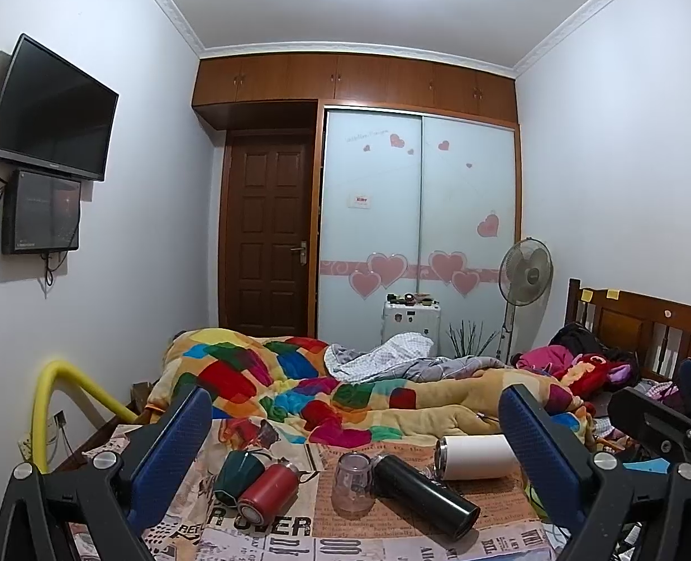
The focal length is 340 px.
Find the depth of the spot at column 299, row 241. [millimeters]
Close to 2991 millimeters.

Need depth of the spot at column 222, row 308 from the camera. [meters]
Approximately 3.054 meters.

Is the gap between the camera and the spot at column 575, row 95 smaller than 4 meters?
Yes.

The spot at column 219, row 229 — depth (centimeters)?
That's 298.1 centimeters.

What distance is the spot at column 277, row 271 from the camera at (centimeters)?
It's roughly 301.7 centimeters from the lens.

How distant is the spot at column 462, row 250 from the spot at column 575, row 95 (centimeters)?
Best guess: 138.5 centimeters.

